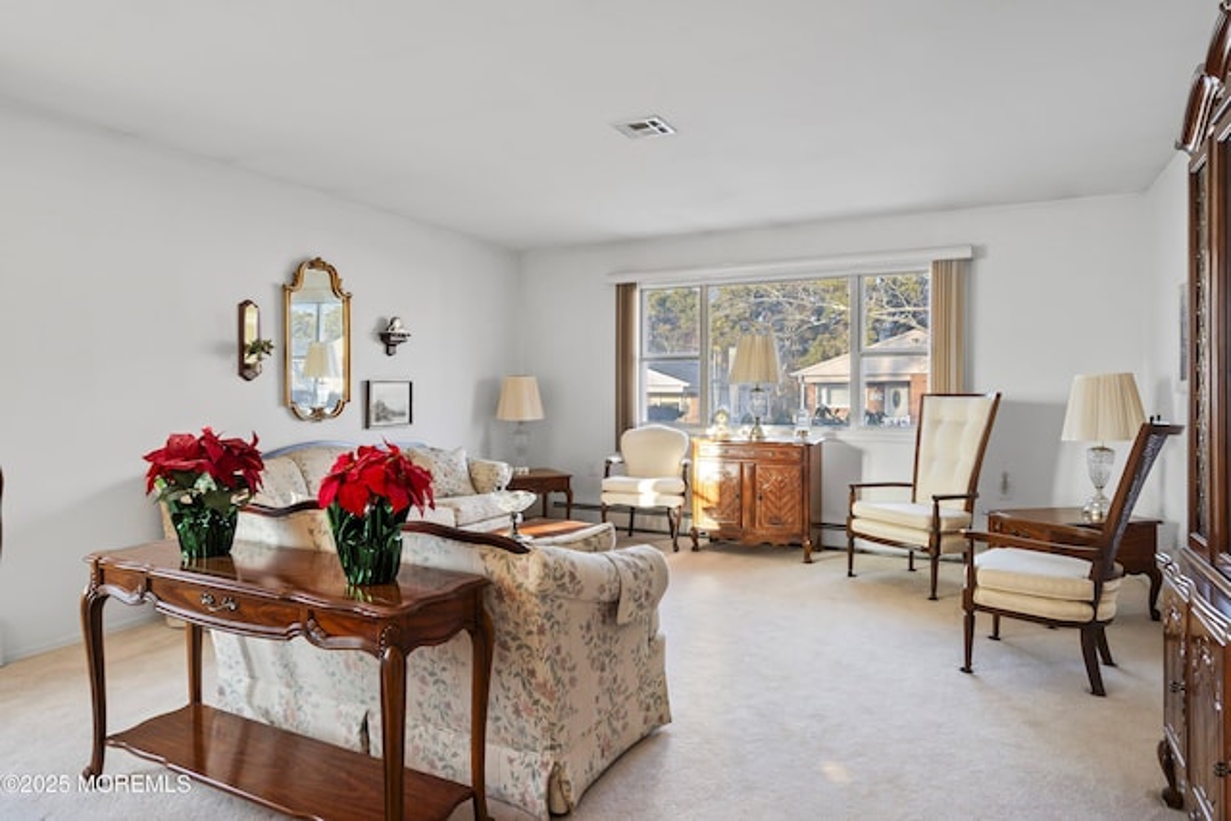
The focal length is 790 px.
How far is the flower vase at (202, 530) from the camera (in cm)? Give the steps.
Opposite edges: (167, 511), (239, 511)
Real size ≈ 22.8 cm
Size in pixels = 239 − 167 = 72 px
Depth = focal length × real size / size in pixels = 790 × 22.8 / 72 = 250.2 cm
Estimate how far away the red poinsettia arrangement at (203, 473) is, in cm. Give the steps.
Opposite edges: (143, 459), (264, 470)
Real size ≈ 39.0 cm
Size in pixels = √((264 − 143)² + (470 − 459)²) = 121 px
Depth = focal length × real size / size in pixels = 790 × 39.0 / 121 = 254.6 cm
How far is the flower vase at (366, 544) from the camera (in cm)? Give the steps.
Opposite edges: (377, 500), (377, 586)
Real size ≈ 23.3 cm
Size in pixels = 586 − 500 = 86 px
Depth = focal length × real size / size in pixels = 790 × 23.3 / 86 = 214.0 cm
